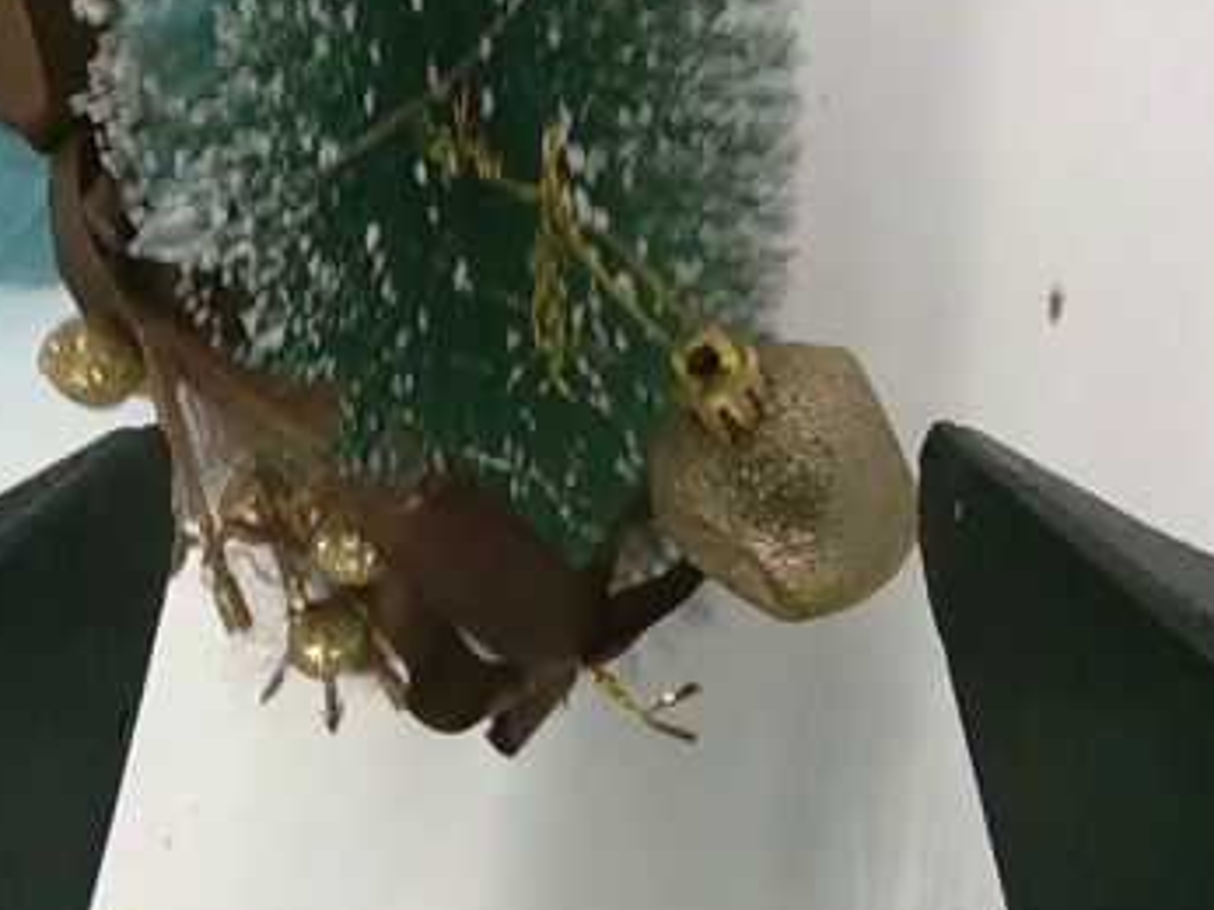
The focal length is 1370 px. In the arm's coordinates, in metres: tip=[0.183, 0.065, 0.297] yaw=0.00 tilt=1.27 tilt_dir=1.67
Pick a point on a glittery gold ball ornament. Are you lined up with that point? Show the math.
Glittery gold ball ornament: pixel (788, 477)
Going straight down, the gripper lands at: (853, 683)
Offset right in the image ≈ 0.021 m (measured parallel to the ground, though from here the point appears left of the landing spot)
Offset up in the image ≈ 0.004 m
Image right, in the arm's axes = (cos(yaw), sin(yaw)) = (cos(0.00), sin(0.00)) = (1.000, 0.000)
Image up, in the arm's axes = (-sin(yaw), cos(yaw)) = (0.000, 1.000)
Move = offset right · image right + offset up · image up = 0.021 · (1.000, 0.000) + 0.004 · (0.000, 1.000) = (0.021, 0.004) m
Target = tip + move = (0.183, 0.065) + (0.021, 0.004) = (0.204, 0.069) m
Length of the move = √(0.021² + 0.004²) = 0.021 m
Lined up (within 0.02 m)? 0.021 ≥ 0.02, so no
